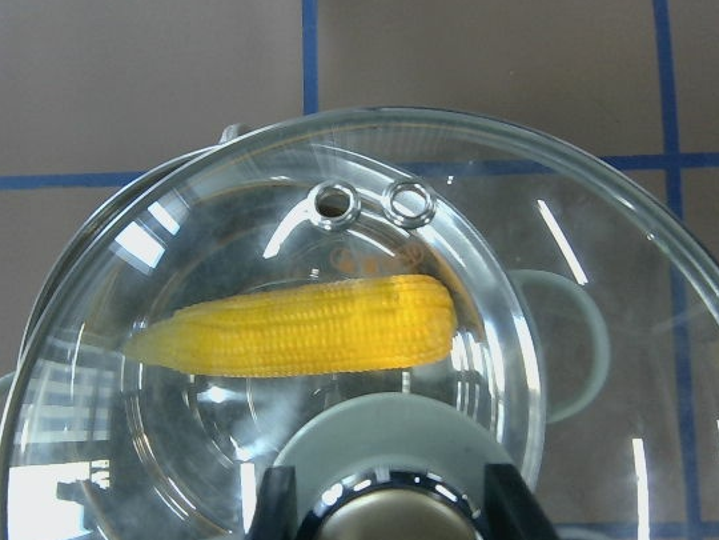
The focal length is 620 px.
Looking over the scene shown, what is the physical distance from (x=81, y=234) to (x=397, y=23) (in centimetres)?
28.5

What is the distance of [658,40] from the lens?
0.413 m

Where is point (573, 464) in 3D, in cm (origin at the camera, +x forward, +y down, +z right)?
(41.0, 12.9, 14.1)

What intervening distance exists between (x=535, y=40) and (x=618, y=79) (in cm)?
6.0

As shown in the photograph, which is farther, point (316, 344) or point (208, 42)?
point (208, 42)

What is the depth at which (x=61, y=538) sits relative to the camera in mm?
196

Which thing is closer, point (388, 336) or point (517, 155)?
point (517, 155)

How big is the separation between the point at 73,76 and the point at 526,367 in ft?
1.176

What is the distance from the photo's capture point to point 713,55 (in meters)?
0.411

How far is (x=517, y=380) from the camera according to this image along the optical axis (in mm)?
262

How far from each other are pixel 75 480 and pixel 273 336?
0.301 ft

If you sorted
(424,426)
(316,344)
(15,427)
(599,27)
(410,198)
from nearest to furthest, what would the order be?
1. (424,426)
2. (15,427)
3. (410,198)
4. (316,344)
5. (599,27)

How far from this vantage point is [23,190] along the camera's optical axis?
417 mm

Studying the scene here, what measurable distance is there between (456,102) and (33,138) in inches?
11.43

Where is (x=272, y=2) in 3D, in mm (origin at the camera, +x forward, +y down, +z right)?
(421, -184, -60)

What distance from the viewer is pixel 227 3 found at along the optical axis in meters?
0.422

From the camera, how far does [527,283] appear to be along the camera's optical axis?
0.271 meters

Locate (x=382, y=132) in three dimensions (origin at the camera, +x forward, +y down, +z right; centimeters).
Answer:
(21.1, -4.7, 0.8)

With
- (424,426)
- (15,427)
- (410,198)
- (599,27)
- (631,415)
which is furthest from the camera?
(599,27)

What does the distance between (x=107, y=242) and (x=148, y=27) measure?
27.8 cm

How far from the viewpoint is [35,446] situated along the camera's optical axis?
7.71 inches

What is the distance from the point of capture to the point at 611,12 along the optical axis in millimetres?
415

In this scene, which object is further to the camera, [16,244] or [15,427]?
[16,244]
